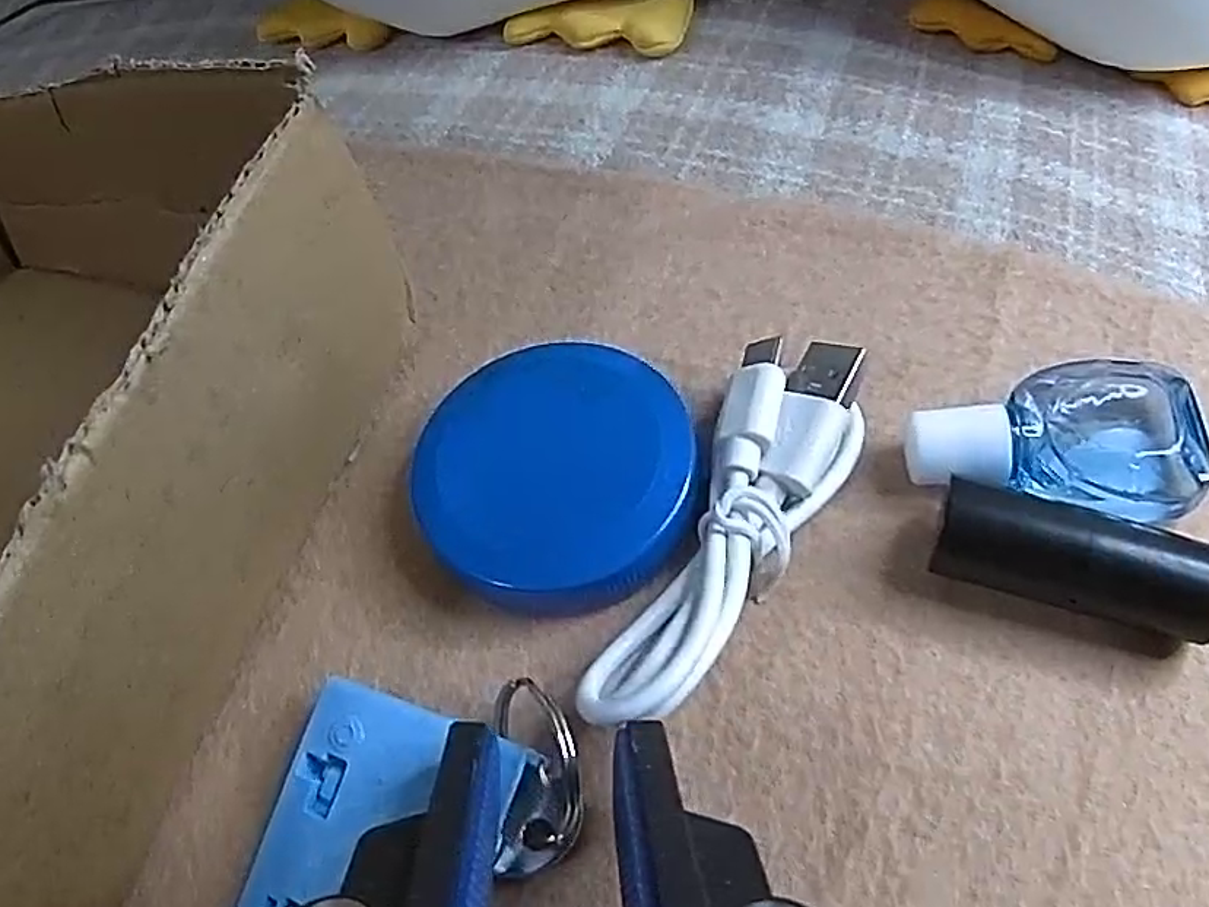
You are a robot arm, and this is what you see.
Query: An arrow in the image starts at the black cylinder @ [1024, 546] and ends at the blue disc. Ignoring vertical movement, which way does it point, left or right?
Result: Left.
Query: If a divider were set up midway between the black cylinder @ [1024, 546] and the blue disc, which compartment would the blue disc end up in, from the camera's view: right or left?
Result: Left.
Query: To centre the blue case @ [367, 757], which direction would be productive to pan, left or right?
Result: Left.
